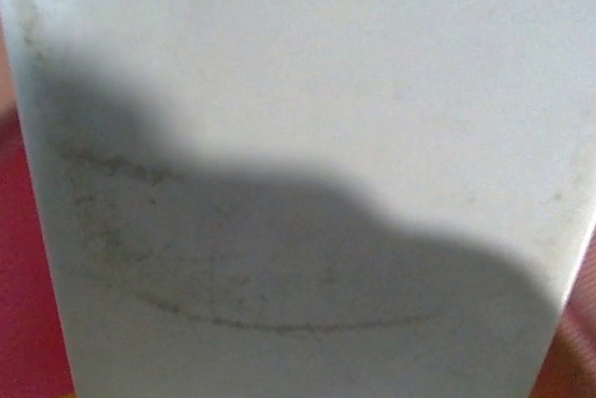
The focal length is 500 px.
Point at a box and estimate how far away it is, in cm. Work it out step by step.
Position in the image: (304, 179)
Opposite edges: (43, 229), (592, 229)
Size in pixels = 592 − 43 = 549 px
Physical size ≈ 6.2 cm
Distance from the camera = focal length × physical size / size in pixels = 500 × 6.2 / 549 = 5.6 cm
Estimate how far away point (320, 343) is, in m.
0.062
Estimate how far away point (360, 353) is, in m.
0.062
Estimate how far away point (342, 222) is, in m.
0.055
